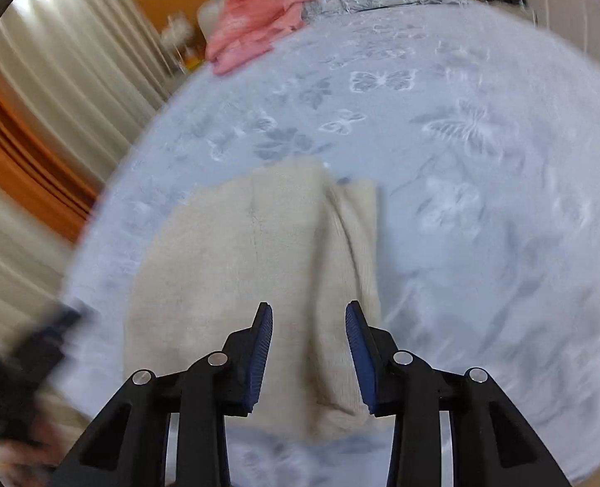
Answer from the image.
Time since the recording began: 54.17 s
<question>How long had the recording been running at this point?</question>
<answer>54.17 s</answer>
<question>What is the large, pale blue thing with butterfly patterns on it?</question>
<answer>A mattress</answer>
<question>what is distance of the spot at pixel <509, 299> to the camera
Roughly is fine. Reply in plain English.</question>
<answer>It's roughly 0.15 m from the lens.</answer>
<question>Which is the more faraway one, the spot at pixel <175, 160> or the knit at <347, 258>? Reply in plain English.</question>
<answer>Looks like the spot at pixel <175, 160>.</answer>
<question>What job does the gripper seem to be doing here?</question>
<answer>It seems to be folding or handling a piece of cloth on a bed.</answer>
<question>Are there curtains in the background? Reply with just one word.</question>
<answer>Yes</answer>
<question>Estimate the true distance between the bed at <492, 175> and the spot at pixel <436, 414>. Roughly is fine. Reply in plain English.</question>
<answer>I'd say 0.25 m.</answer>
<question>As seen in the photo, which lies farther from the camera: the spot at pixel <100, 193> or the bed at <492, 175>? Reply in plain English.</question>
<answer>It would be the spot at pixel <100, 193>.</answer>
